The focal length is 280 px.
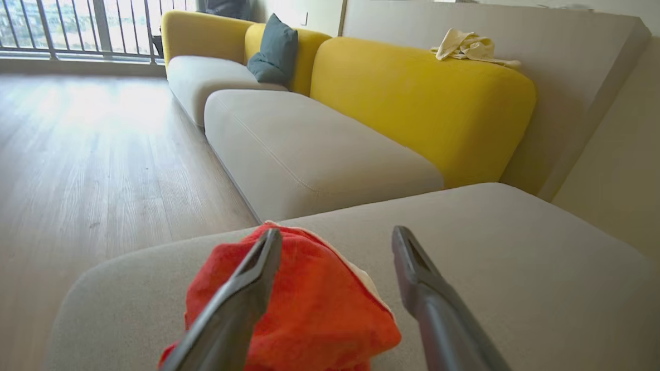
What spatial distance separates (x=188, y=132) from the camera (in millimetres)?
1659

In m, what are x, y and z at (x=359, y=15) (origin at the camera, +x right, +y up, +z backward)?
(0.162, 0.940, -1.527)

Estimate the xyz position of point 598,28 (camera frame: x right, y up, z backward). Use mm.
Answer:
(736, 432, -720)

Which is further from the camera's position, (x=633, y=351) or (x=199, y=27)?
(x=199, y=27)

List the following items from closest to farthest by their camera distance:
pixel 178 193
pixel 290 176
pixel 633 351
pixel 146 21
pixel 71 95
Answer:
pixel 633 351, pixel 290 176, pixel 178 193, pixel 71 95, pixel 146 21

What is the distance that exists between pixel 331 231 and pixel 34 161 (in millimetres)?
1436

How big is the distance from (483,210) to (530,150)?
47.6 centimetres

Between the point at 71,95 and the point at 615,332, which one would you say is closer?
the point at 615,332

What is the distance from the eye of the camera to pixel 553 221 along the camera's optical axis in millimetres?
593

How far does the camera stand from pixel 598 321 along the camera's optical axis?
0.369m

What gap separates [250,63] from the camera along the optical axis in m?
1.755

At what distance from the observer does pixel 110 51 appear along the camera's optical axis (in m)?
2.613

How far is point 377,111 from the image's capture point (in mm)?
1117

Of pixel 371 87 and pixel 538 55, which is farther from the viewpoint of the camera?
pixel 371 87

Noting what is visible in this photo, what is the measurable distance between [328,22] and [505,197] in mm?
1631

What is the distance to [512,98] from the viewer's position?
0.783m

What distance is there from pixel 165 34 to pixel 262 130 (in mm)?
1798

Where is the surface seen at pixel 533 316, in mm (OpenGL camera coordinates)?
(280, -180, -365)

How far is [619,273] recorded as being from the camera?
467 millimetres

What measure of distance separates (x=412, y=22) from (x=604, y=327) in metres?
1.274

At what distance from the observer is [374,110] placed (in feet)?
3.702

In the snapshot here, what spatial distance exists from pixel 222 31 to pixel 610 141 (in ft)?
7.976

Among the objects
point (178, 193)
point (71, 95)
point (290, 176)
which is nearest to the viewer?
point (290, 176)
